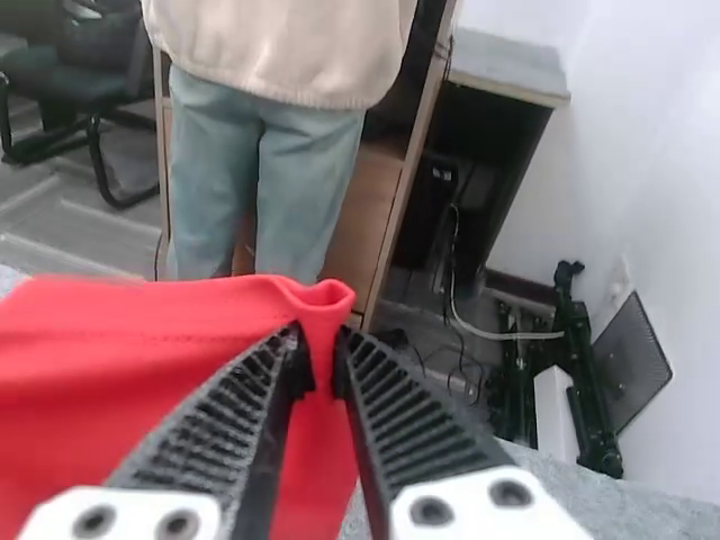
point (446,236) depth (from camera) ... 1657 mm
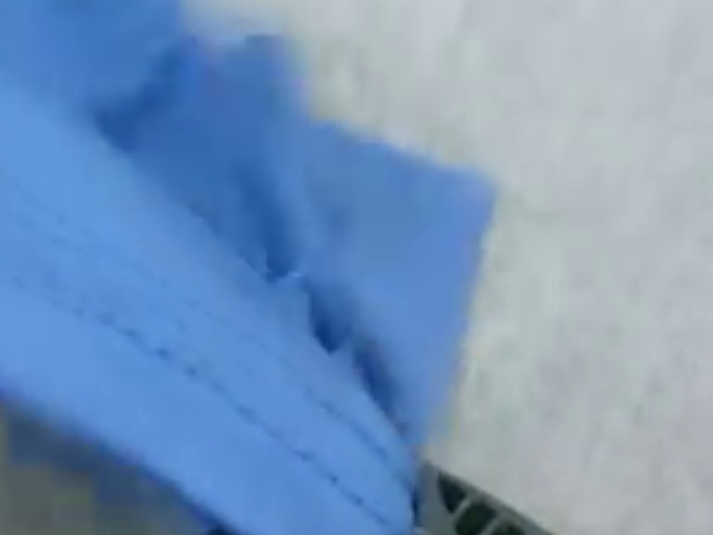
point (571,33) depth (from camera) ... 391 mm
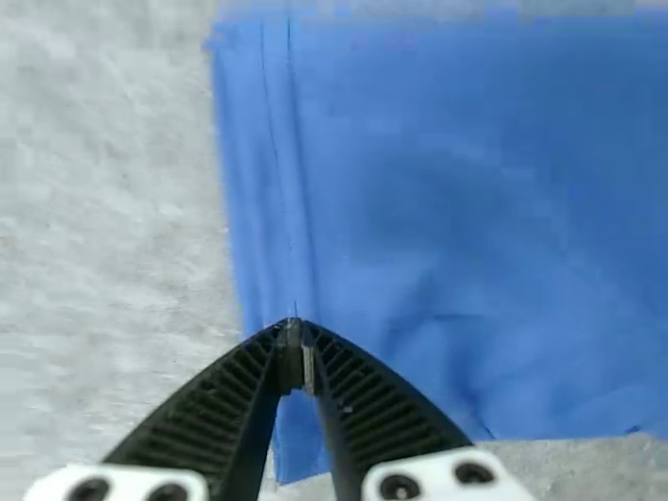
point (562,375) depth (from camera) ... 173 mm
